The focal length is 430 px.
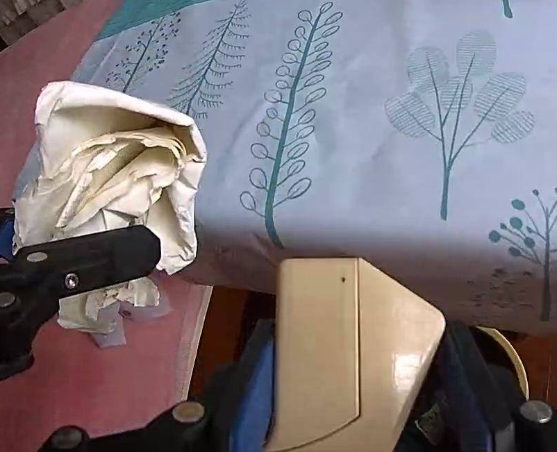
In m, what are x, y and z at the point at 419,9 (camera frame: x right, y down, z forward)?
(0.083, -0.136, 0.231)

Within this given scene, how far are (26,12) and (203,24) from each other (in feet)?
6.649

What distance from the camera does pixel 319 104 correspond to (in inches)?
9.07

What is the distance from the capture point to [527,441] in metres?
0.062

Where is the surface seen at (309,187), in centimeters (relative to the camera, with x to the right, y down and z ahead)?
(1.5, -1.9, 21.0)

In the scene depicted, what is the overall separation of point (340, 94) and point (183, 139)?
0.106 meters

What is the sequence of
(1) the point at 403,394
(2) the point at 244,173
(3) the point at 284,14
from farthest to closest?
(3) the point at 284,14 > (2) the point at 244,173 > (1) the point at 403,394

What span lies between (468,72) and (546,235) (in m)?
0.098

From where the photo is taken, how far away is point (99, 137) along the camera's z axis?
0.484 feet

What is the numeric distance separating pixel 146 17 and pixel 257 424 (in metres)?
0.430

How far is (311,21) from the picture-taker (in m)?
0.270

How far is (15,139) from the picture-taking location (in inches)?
27.43

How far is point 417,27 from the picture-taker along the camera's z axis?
224 mm

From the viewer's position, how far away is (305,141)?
0.224 m

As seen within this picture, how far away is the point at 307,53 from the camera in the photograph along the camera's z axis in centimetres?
25.5

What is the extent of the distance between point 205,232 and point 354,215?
0.094m

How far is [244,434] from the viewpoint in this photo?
7.9 centimetres

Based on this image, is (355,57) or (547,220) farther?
(355,57)

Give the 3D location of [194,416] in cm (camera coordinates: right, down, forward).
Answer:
(-1.8, 3.8, 7.8)

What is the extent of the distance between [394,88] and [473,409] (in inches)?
6.97

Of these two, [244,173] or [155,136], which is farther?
[244,173]

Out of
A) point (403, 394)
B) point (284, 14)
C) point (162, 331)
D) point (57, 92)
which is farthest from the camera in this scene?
point (162, 331)
